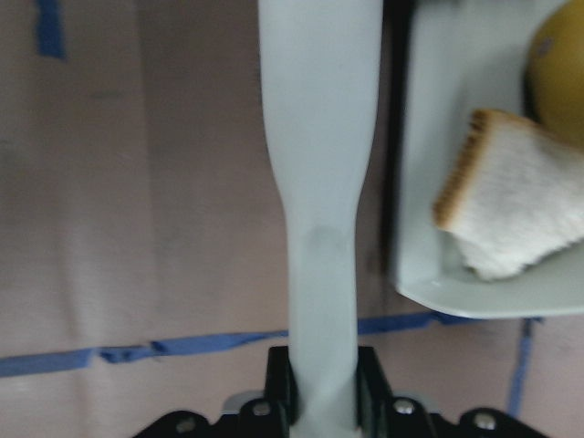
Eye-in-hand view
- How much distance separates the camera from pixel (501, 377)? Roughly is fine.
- 25 cm
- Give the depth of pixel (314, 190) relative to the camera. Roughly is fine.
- 14 cm
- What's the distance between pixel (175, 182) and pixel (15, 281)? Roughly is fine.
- 8 cm
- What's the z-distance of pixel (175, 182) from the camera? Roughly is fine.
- 19 cm
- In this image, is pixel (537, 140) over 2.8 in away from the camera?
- yes
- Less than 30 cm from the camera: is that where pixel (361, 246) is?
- yes
